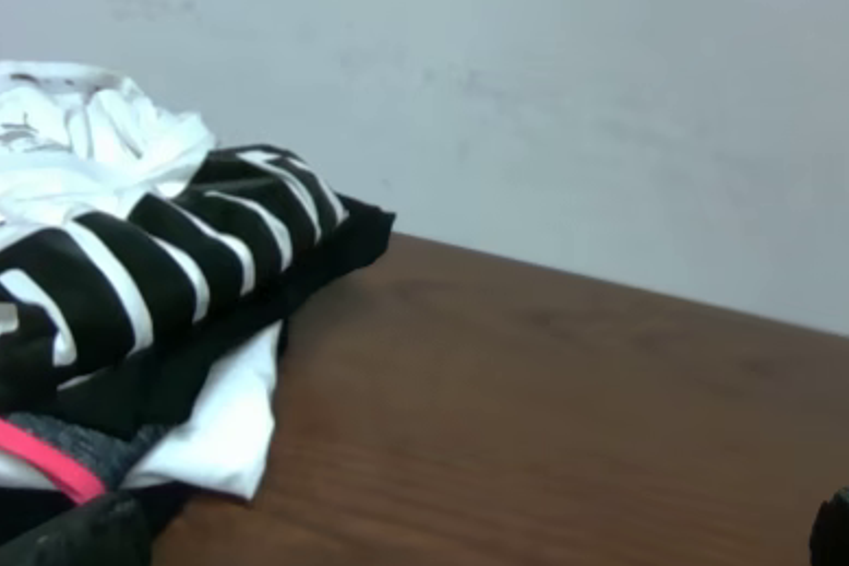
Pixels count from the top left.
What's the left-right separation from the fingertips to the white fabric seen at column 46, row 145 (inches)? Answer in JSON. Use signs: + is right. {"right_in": -7.9}
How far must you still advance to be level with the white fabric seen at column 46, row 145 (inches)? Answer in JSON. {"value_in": 9.5}
